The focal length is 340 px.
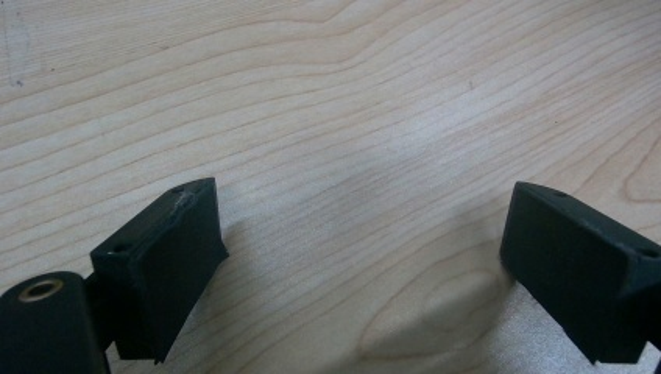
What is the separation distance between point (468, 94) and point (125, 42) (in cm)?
14.1

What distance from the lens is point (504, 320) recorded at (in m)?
0.092

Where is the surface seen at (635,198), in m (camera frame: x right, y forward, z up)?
(0.098, 0.108, -0.004)

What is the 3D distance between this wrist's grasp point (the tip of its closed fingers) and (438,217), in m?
0.026

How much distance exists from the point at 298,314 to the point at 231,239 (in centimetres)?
3.0

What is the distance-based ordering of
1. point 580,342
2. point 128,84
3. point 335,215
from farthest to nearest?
point 128,84
point 335,215
point 580,342

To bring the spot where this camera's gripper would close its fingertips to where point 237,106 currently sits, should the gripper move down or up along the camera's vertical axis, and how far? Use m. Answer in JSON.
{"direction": "up", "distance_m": 0.037}

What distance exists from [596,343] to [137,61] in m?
0.167

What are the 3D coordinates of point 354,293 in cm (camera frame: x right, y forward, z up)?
(0.7, 9.6, -3.0)

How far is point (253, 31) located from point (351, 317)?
120mm

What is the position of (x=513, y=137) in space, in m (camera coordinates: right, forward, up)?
(0.065, 0.119, 0.017)

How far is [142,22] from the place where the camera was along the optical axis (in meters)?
0.146

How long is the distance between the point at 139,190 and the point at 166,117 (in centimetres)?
3.0

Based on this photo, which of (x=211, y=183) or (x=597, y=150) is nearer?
(x=211, y=183)

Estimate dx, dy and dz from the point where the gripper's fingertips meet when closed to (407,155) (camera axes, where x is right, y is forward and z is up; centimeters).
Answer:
(1.7, 0.2, 1.9)

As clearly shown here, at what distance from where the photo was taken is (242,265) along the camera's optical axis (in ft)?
0.325

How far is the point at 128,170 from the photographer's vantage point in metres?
0.113

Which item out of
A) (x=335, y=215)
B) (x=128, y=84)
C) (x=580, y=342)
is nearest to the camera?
(x=580, y=342)

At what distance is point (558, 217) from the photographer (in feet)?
0.230

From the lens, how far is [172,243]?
0.068 meters

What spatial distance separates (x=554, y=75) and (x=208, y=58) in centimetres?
13.8

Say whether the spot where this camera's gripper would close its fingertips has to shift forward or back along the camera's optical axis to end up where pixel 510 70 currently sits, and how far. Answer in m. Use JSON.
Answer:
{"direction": "forward", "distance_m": 0.019}

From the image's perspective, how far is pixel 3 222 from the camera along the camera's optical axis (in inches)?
4.15

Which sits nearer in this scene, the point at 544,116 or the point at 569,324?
the point at 569,324

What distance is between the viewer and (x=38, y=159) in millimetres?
115

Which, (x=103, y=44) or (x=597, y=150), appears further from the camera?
(x=103, y=44)

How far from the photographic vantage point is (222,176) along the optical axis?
4.42 inches
